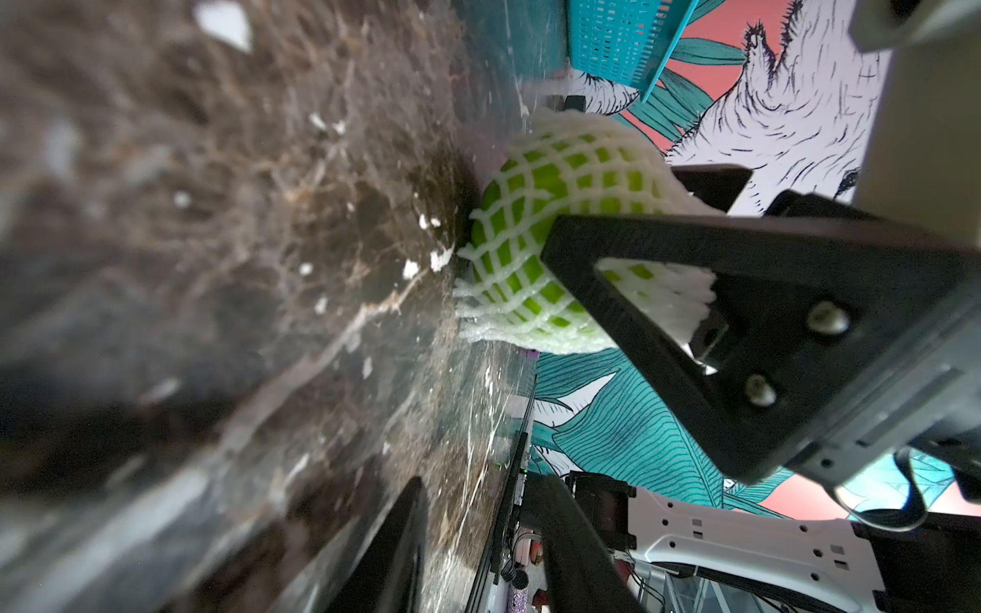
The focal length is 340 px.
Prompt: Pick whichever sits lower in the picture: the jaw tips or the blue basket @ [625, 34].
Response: In the picture, the jaw tips appear lower than the blue basket @ [625, 34].

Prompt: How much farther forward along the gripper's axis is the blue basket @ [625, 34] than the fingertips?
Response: I'd say 36 cm.

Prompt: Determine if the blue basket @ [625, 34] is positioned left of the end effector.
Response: No.

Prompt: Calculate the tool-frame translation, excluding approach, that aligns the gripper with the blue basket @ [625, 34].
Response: Shift 14 cm right and 15 cm up.

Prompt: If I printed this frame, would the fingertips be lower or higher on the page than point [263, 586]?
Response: In the frame, the fingertips appear higher than point [263, 586].

